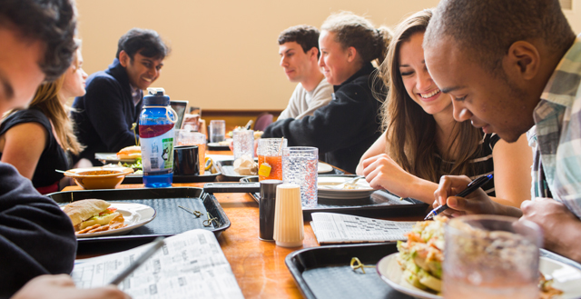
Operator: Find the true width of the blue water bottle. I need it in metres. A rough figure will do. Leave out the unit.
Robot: 0.1
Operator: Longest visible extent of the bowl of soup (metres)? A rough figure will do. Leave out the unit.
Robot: 0.2
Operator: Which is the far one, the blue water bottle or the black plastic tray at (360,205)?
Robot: blue water bottle
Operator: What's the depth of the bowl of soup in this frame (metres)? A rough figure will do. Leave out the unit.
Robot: 1.4
